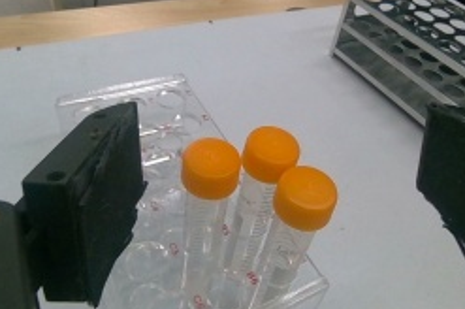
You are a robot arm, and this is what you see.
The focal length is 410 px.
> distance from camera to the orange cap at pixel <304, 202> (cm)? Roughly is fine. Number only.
13
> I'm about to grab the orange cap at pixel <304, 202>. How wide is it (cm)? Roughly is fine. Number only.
2
